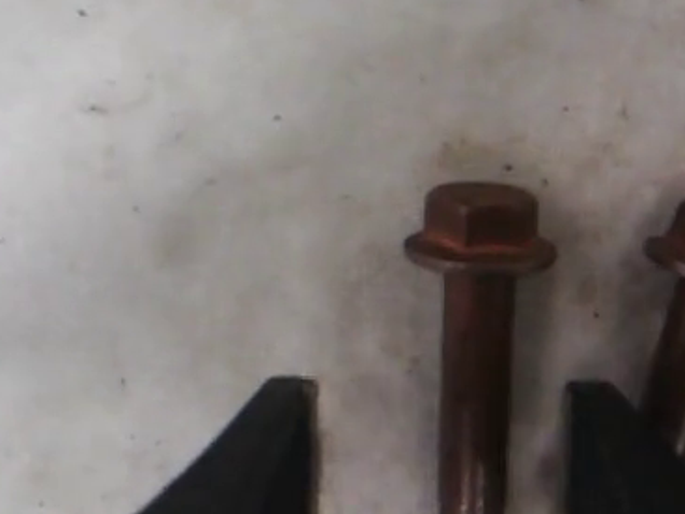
<question>What is the depth value of the rusty bolt at 476,335 in inches?</question>
<answer>around 4.8 inches</answer>
<question>If you stretched a string from the rusty bolt at 476,335 straight to the point at 409,131, how long would it be in inches?</question>
<answer>around 1.2 inches</answer>
<question>how far is it the point at 105,350 to the point at 598,436
(Unit: inches)</question>
<answer>around 2.9 inches</answer>
<question>How distant is the point at 495,427 from the point at 587,88 in inches?</question>
<answer>around 1.9 inches</answer>
<question>Estimate, in the real 3D scene, the distance from the point at 478,371 to the point at 305,251. (Unit: inches)</question>
<answer>around 1.2 inches</answer>
